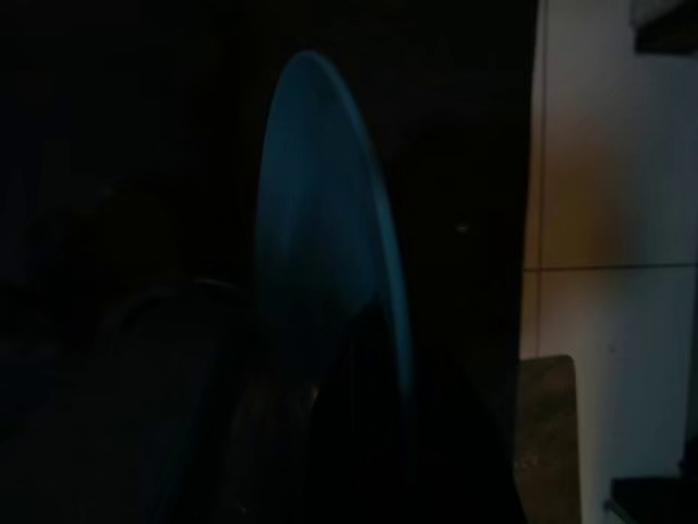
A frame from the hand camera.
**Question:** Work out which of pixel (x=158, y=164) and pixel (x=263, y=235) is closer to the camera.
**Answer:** Pretty sure it's pixel (x=263, y=235).

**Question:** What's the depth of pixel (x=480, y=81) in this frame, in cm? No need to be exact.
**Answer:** It's about 53cm away.

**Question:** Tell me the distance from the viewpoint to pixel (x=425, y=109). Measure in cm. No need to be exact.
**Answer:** I'd say 53cm.

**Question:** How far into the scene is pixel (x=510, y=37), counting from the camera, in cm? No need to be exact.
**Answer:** 54cm or so.

